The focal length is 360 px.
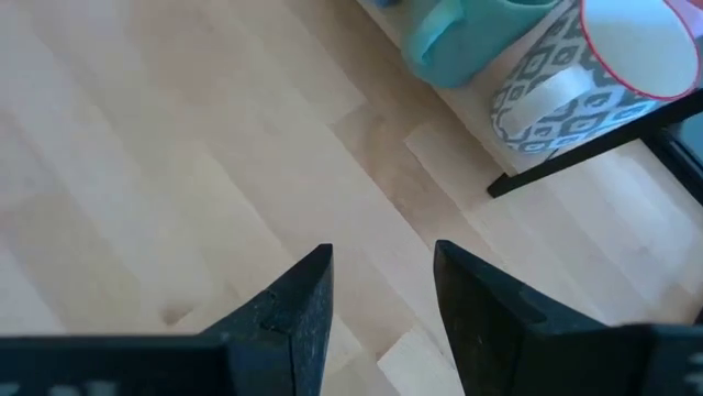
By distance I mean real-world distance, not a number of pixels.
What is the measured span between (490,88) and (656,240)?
0.796 ft

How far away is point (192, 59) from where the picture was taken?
11.77 inches

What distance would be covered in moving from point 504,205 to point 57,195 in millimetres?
360

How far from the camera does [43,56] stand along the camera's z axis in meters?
0.271

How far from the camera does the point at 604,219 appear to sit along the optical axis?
35.4 cm

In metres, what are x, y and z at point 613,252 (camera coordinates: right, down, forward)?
(0.257, 0.052, 0.345)

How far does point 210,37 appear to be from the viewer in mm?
308

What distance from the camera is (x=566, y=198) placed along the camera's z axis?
35.0 centimetres

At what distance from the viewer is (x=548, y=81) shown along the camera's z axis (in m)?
0.204

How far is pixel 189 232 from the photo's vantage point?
0.261 m

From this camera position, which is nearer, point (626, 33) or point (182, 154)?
point (626, 33)

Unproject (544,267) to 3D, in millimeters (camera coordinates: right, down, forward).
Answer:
(177, 62, 322)

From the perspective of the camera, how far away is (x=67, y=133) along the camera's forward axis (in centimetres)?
26.0

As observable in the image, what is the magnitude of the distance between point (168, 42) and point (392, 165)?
0.218 meters

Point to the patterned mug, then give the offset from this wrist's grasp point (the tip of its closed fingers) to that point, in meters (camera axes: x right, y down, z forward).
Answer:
[570, 81], offset (0.115, -0.086, 0.092)

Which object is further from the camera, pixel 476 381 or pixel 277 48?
pixel 277 48

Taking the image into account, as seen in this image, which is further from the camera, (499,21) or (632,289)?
(632,289)

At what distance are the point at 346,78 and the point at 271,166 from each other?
111 mm
